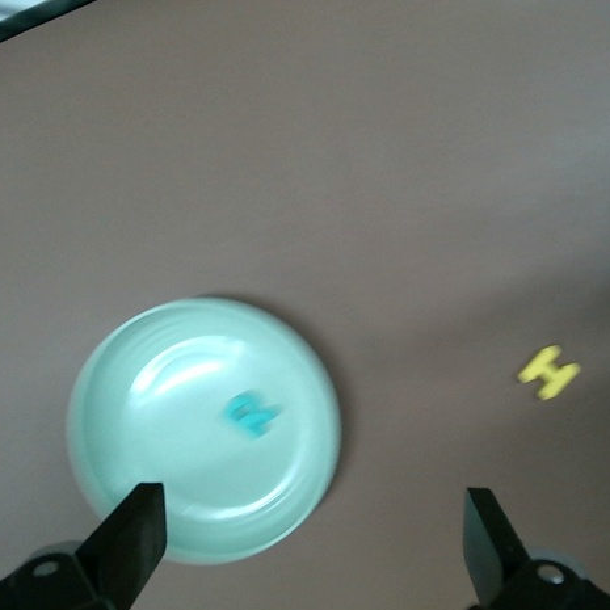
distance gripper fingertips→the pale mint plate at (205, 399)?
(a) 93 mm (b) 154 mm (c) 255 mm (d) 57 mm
c

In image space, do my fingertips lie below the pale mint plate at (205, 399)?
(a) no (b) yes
b

